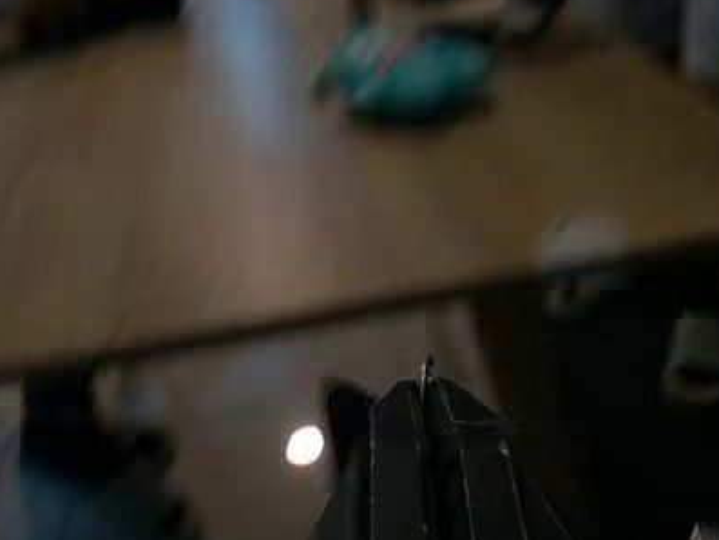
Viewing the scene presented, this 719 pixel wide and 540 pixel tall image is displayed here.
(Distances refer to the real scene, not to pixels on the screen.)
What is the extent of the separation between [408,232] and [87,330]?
5.73 inches

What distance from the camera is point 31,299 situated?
329 millimetres

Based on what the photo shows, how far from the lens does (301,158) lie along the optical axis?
1.361ft

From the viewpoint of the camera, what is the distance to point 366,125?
17.33 inches

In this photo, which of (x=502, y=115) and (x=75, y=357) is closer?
(x=75, y=357)

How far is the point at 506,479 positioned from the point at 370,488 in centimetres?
1.5

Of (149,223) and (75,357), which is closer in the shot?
(75,357)

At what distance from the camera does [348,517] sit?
7.8 centimetres

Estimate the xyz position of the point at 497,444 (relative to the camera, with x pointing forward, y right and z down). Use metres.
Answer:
(0.084, 0.016, 0.021)

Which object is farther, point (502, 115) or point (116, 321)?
point (502, 115)

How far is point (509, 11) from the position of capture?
1.773 ft

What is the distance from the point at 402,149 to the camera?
1.341 ft

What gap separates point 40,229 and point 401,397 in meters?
0.338

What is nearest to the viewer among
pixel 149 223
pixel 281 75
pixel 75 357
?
pixel 75 357

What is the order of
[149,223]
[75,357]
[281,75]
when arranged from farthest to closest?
[281,75]
[149,223]
[75,357]

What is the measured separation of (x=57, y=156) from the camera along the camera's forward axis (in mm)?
466

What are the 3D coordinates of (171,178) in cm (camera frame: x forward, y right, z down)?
(41.7, -10.6, -5.1)

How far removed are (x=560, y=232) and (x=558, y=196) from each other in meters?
0.032

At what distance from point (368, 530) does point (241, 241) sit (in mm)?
284

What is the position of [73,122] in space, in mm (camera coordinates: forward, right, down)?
(514, -197, -101)

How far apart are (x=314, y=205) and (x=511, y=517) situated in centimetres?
30.3

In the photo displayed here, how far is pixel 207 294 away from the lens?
31.5 cm

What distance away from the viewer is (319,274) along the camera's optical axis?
0.317m
